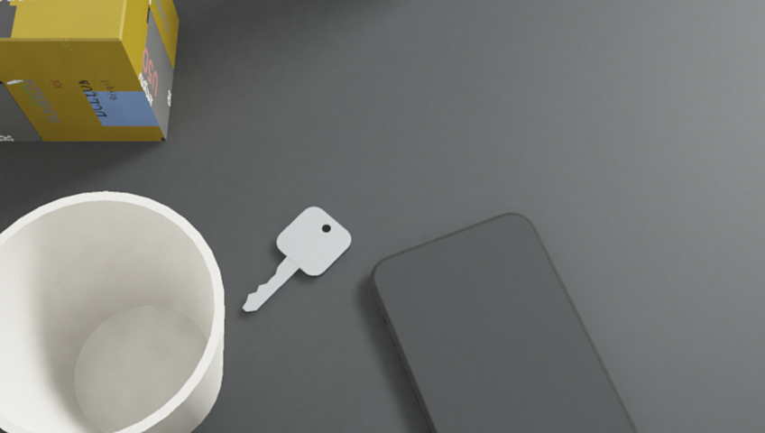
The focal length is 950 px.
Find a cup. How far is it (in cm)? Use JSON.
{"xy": [107, 319], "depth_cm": 37.7}
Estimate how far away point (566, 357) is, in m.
0.366
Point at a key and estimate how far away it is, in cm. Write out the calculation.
Pixel: (304, 253)
Edges: (246, 310), (335, 221)
Size in pixels = sqrt((335 - 246)^2 + (310 - 221)^2) = 126 px
Actual size ≈ 5.2 cm
Depth = focal length * actual size / size in pixels = 950 * 5.2 / 126 = 39.2 cm
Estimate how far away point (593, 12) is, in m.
0.440
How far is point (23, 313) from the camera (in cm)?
33.3
